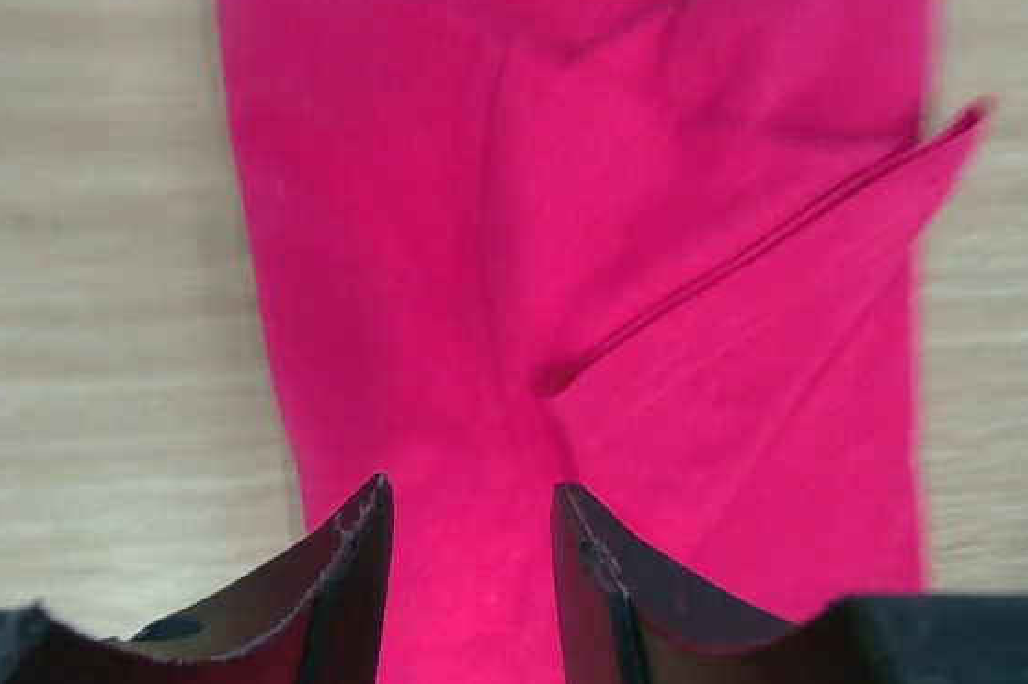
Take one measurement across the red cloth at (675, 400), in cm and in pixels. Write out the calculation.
Physical span ≈ 22.5 cm
Edges: (280, 400), (911, 400)
Apparent span = 911 − 280 = 631 px
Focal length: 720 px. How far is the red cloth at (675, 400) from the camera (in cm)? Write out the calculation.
Depth = focal length × physical span ÷ apparent span = 720 × 22.5 ÷ 631 = 25.7 cm
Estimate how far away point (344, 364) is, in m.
0.233
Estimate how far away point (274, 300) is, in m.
0.227
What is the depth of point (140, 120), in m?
0.217
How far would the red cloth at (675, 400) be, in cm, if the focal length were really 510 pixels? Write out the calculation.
Depth = focal length × physical span ÷ apparent span = 510 × 22.5 ÷ 631 = 18.2 cm
